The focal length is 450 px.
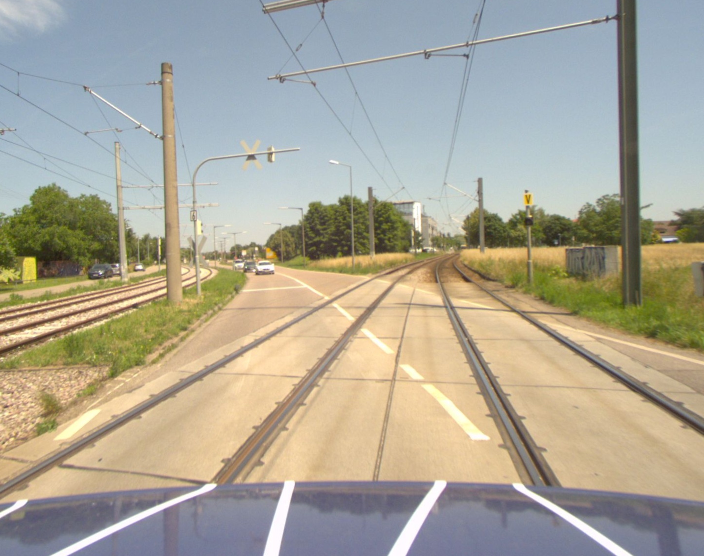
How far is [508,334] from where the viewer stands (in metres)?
9.90

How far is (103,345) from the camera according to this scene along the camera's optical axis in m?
7.46

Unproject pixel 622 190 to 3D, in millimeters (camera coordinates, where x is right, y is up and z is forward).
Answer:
(5122, 1698, 9393)

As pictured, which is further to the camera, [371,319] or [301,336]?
[371,319]

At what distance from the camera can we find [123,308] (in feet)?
54.3

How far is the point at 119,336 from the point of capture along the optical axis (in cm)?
847

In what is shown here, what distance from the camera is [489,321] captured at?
38.4ft

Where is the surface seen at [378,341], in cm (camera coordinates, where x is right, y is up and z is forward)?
(46, -126, 923)

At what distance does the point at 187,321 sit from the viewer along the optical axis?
10.2m

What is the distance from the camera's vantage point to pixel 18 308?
55.5 ft

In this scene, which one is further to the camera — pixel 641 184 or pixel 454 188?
pixel 454 188

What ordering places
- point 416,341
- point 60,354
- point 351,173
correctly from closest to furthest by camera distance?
point 60,354, point 416,341, point 351,173

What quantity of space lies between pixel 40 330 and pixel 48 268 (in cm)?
6284

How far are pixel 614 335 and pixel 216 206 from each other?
100.0ft

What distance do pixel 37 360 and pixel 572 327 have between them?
10466mm

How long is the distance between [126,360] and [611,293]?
39.2ft

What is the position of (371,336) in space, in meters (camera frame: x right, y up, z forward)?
(0.36, -1.24, 9.85)

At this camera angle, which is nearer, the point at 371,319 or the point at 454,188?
the point at 371,319

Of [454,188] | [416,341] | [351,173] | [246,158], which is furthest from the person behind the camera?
[454,188]

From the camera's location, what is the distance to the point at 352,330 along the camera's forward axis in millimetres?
10627

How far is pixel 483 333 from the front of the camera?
1010cm

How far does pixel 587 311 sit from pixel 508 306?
146 inches

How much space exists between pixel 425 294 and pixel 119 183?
26040mm
